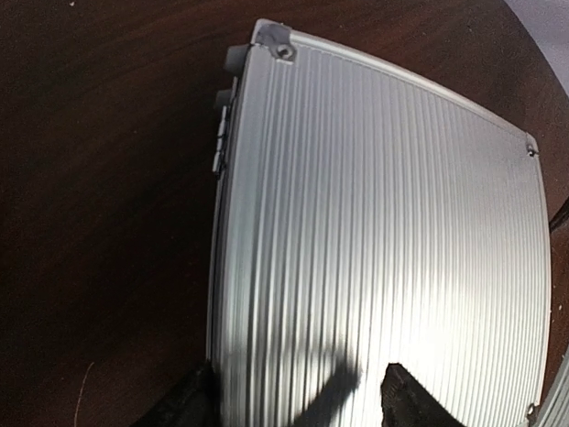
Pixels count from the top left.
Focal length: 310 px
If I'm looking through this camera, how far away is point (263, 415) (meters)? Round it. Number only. 0.08
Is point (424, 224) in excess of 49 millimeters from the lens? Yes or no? yes
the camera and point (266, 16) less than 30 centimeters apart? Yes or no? yes
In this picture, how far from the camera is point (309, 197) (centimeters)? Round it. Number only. 10
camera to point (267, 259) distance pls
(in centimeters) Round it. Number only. 9
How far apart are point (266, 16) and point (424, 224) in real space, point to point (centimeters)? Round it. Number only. 17
